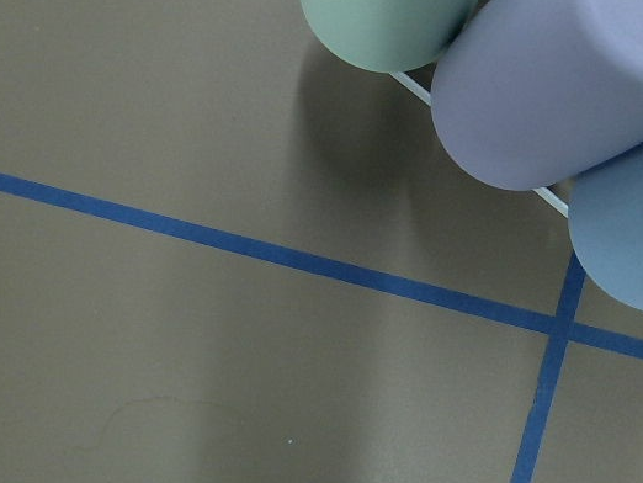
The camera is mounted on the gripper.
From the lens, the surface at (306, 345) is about 12 inches away.
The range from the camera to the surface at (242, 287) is 12 inches.
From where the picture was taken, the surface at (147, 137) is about 13 inches away.
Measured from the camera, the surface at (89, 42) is 13 inches away.
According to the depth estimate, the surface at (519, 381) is 12 inches from the camera.
